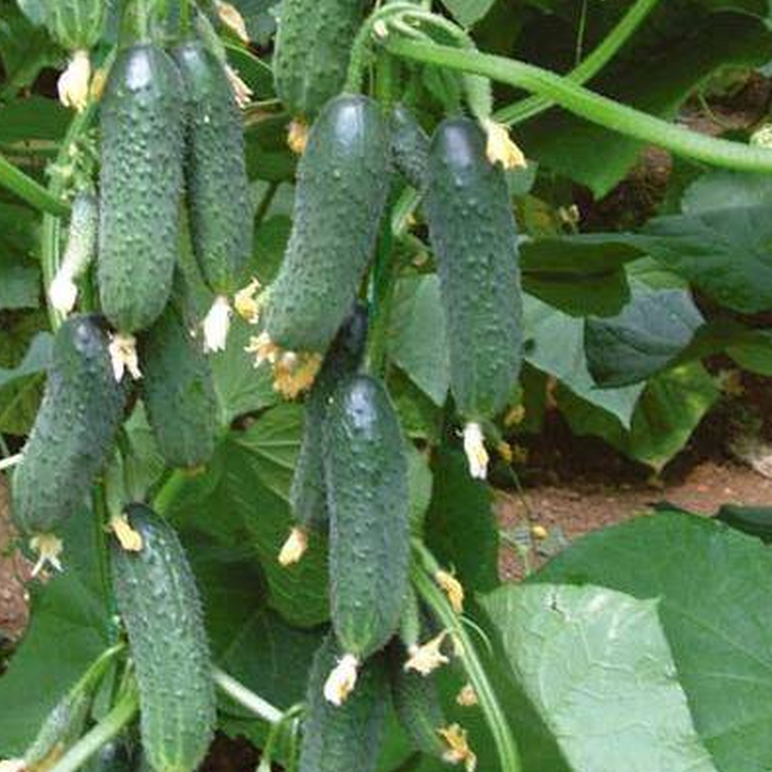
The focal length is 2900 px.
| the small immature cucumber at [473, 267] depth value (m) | 0.973 |
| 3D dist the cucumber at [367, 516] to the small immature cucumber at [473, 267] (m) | 0.093 |
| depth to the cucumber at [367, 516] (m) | 0.990 |
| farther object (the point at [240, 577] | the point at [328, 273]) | point at [240, 577] |
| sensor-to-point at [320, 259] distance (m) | 0.973 |
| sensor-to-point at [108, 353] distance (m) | 1.004 |
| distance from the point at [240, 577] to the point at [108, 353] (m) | 0.427 |
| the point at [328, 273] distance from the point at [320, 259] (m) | 0.005 |
